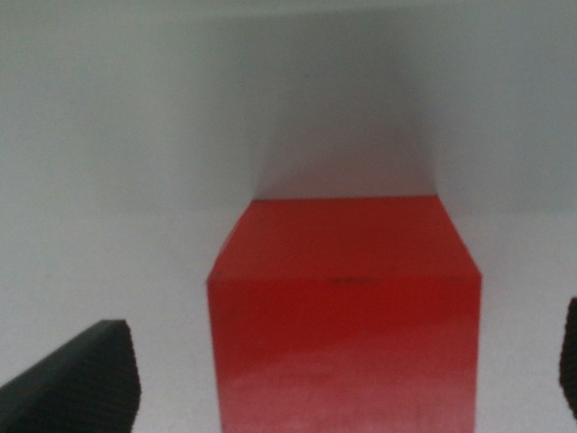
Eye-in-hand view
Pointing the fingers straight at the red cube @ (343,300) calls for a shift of 0.1 centimeters to the left and 1.8 centimeters up.
